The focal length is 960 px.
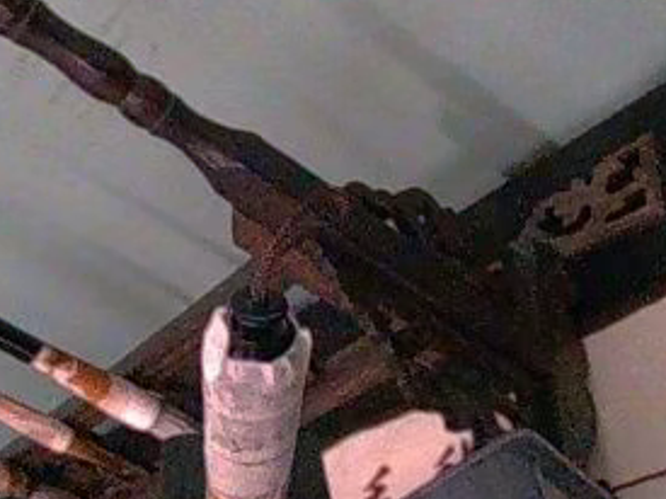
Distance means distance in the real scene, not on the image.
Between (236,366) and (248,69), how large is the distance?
0.251 m

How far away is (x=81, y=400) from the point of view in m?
0.329

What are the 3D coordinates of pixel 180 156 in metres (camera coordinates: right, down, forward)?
(-0.066, -0.040, 0.409)

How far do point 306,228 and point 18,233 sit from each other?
0.837 feet

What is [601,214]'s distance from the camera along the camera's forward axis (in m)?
0.334

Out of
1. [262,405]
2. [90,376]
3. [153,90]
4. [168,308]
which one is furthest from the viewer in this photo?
[168,308]

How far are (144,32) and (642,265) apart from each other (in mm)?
194

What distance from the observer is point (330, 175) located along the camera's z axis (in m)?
0.410

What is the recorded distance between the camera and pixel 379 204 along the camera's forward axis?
281 millimetres

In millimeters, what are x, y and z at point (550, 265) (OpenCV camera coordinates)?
(70, 5, 325)

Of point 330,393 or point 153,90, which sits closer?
point 153,90

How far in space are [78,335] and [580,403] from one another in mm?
310

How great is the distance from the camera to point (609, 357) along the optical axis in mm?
302

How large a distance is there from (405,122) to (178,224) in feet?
0.406

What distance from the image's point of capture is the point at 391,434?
36.4 centimetres

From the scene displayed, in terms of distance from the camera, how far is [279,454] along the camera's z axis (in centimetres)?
14.8

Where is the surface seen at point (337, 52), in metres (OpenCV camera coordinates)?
(0.002, -0.075, 0.359)

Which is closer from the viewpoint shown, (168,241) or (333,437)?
(333,437)

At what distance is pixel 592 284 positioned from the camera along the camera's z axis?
0.326 meters

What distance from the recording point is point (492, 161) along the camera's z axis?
39.4 centimetres

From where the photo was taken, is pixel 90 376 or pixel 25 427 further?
pixel 25 427

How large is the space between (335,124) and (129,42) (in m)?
0.089

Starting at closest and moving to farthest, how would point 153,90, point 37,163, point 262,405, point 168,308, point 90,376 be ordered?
1. point 262,405
2. point 153,90
3. point 90,376
4. point 37,163
5. point 168,308
